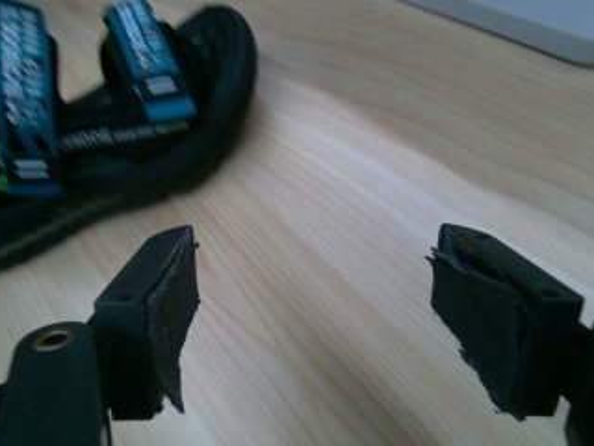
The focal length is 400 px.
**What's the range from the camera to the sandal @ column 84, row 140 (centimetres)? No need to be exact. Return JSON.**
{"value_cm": 16}

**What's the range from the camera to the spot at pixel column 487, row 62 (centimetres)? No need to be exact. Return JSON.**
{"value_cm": 21}

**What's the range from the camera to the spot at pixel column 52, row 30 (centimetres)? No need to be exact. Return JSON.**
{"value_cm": 29}

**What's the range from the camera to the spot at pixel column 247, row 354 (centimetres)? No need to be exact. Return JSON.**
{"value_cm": 16}

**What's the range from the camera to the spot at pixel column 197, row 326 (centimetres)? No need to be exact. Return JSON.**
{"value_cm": 16}

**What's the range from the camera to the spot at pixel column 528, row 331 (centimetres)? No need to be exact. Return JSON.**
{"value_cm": 7}

